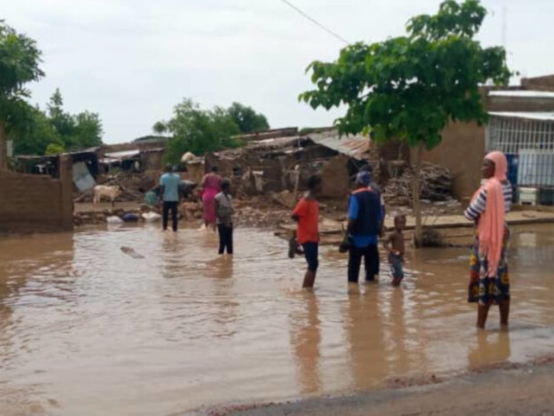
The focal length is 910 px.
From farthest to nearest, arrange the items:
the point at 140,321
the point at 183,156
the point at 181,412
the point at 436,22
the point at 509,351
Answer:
the point at 183,156, the point at 436,22, the point at 140,321, the point at 509,351, the point at 181,412

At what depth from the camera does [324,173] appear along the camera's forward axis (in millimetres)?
26249

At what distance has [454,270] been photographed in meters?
13.5

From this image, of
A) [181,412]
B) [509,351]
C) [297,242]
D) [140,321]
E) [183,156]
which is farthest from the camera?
[183,156]

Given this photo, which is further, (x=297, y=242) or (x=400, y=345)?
(x=297, y=242)

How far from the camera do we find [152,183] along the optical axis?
3391 cm

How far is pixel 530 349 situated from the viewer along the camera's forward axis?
8.00 meters

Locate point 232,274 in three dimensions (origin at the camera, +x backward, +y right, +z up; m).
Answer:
(-13.57, -0.66, -0.98)

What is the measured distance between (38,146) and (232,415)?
36281 mm

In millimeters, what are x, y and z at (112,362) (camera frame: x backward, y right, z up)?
(-7817, -1402, -1318)

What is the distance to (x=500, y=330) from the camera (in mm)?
8753

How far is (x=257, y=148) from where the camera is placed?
30.6 meters

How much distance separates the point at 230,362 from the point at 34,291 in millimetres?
5254

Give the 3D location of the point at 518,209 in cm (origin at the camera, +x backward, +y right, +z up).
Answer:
(-2300, 609, -3)

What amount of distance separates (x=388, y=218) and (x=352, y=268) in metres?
8.55

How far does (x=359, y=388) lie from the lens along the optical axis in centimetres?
676

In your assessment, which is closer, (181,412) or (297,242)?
(181,412)

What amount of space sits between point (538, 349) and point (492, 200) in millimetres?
1434

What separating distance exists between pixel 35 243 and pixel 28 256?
81.4 inches

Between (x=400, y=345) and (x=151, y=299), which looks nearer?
(x=400, y=345)

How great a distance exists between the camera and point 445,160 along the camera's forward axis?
89.2ft

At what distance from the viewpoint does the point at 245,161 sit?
29.2m

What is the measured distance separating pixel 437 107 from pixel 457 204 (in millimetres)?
10878
